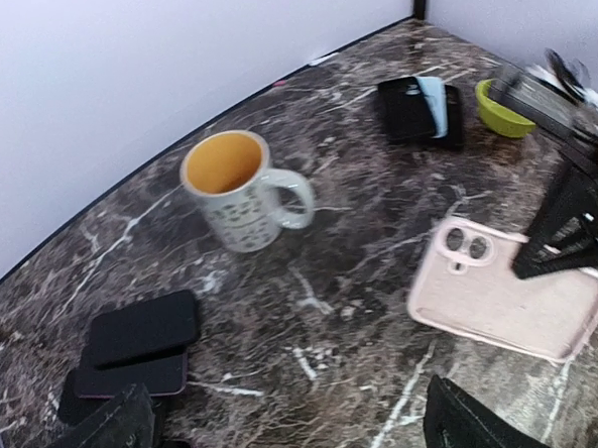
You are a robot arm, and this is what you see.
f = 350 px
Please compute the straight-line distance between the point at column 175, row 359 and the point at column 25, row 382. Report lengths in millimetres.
About 251 mm.
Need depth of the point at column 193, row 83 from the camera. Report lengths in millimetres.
Close to 506 mm.
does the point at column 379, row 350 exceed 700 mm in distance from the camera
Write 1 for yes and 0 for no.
0
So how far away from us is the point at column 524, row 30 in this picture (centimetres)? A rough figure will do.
Close to 56 cm.
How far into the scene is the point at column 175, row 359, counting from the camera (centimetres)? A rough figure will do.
The depth is 33 cm.
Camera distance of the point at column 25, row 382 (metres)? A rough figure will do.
The camera is 0.33 m from the point at column 25, row 382.
